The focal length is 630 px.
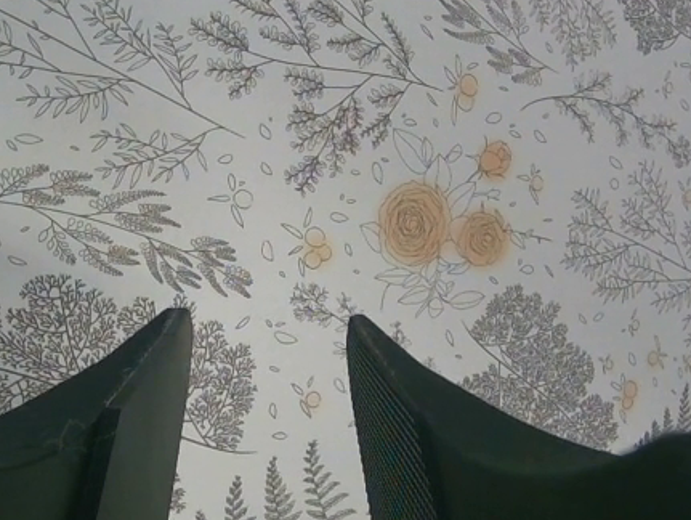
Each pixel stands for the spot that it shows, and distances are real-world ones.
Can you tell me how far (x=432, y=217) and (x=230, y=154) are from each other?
103 mm

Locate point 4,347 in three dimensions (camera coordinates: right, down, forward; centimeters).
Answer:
(-12.4, 3.2, 21.6)

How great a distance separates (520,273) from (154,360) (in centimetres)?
25.6

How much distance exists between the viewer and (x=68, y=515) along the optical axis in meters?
0.06

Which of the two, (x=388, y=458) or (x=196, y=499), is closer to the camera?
(x=388, y=458)

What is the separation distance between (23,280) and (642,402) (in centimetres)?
34.1

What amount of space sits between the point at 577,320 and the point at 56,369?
0.27m

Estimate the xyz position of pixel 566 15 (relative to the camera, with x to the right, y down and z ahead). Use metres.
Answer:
(0.111, -0.124, 0.330)

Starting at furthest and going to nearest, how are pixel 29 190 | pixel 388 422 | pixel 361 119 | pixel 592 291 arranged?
pixel 592 291
pixel 361 119
pixel 29 190
pixel 388 422

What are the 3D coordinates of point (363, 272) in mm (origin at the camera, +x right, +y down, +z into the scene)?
(7, 5, 286)

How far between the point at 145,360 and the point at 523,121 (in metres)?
0.27

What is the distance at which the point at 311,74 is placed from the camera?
0.27 meters

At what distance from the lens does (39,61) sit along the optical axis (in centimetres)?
21.3

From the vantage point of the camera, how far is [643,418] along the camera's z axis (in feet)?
1.27

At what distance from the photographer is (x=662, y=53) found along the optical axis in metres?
0.37

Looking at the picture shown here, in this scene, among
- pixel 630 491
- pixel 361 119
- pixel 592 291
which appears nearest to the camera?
pixel 630 491

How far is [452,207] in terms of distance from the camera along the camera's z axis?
30.7 cm

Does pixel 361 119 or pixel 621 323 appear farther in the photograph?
pixel 621 323

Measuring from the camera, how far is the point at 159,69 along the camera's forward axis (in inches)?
9.21

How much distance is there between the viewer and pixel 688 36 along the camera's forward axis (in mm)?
375

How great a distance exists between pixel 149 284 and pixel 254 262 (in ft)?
0.14

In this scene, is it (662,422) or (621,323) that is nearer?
(621,323)

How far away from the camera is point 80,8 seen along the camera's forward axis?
218 mm
